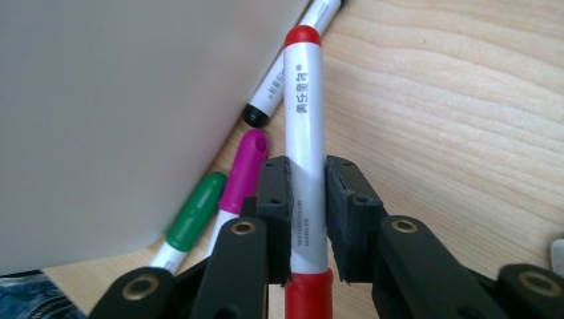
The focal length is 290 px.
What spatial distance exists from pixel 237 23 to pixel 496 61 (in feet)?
0.434

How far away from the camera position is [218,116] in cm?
14.7

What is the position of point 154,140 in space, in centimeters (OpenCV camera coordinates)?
(-5.3, -0.8, 12.0)

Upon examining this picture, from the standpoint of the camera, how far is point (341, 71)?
0.550ft

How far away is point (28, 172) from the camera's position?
0.088 meters

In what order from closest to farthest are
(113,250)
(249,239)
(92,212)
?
(249,239)
(92,212)
(113,250)

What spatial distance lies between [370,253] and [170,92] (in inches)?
3.65

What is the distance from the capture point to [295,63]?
98 millimetres

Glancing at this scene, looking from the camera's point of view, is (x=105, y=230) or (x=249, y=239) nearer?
(x=249, y=239)

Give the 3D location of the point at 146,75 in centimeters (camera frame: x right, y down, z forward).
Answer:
(-4.7, -3.0, 10.2)

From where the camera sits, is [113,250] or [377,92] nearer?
[113,250]

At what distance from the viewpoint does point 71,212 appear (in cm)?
10.8

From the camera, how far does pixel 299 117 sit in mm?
96

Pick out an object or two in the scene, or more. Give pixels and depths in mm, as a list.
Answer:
- red-capped marker (303,133): 95 mm

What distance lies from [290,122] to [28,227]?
97 mm

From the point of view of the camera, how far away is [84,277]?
0.182 m

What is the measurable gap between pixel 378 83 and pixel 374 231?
4.39 inches

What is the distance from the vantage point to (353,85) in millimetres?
164
